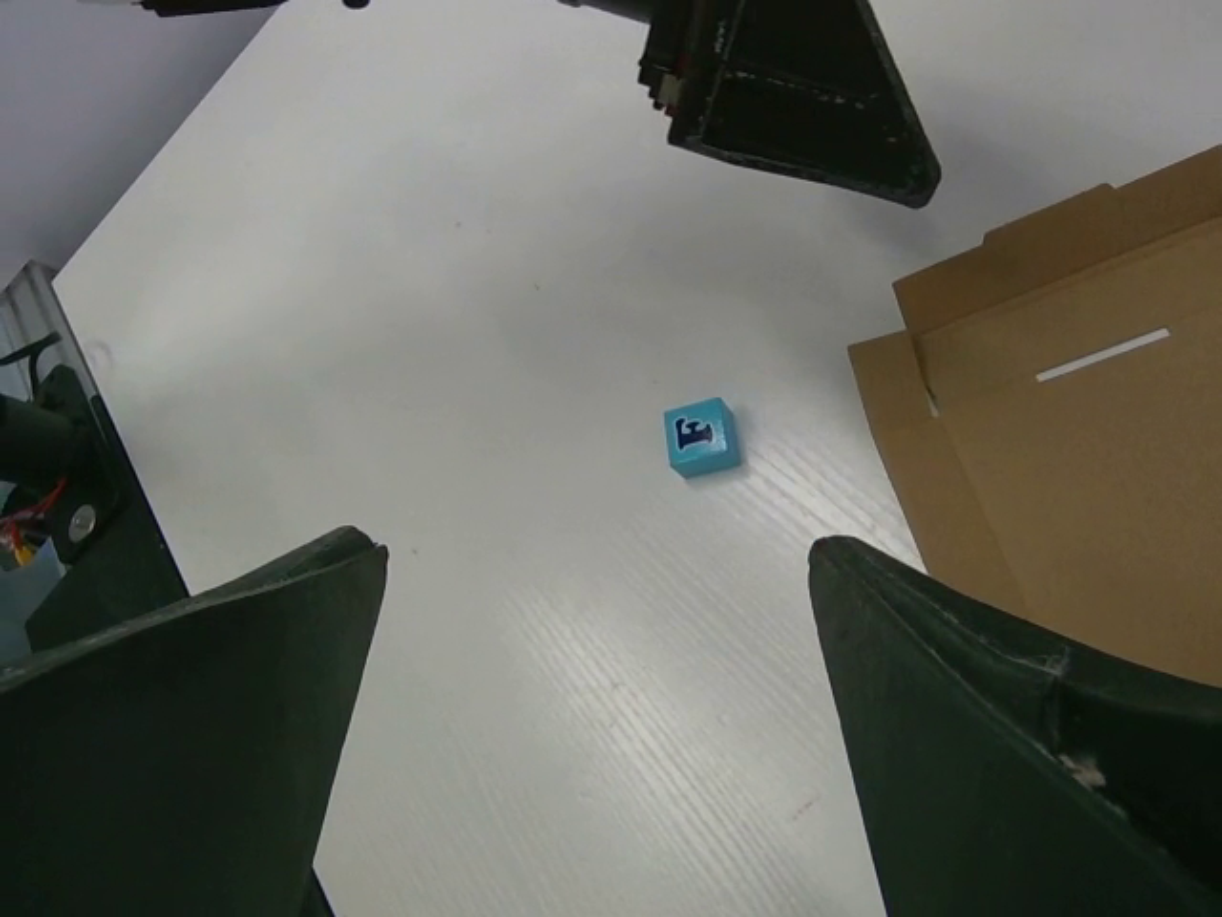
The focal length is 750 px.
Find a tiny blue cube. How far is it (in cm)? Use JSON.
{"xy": [701, 438], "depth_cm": 34.4}
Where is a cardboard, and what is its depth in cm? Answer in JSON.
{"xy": [1062, 497], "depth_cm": 28.8}
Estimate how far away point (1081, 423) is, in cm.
29.3
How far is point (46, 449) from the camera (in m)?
0.568
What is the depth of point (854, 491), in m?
0.324
